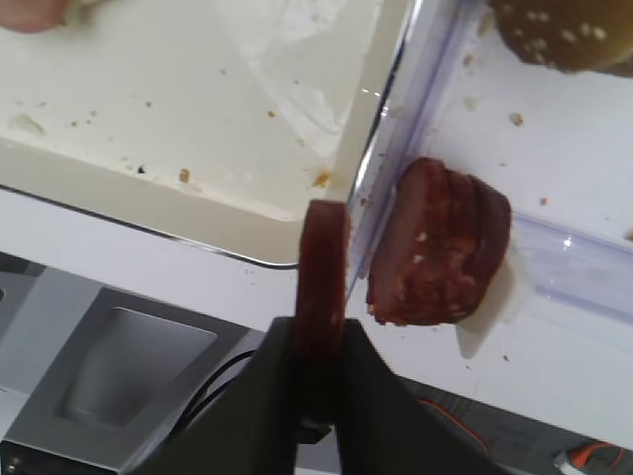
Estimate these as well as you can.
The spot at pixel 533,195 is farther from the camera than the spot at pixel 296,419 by 11 centimetres.
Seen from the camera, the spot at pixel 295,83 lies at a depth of 19 centimetres.
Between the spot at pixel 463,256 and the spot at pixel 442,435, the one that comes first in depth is the spot at pixel 442,435.
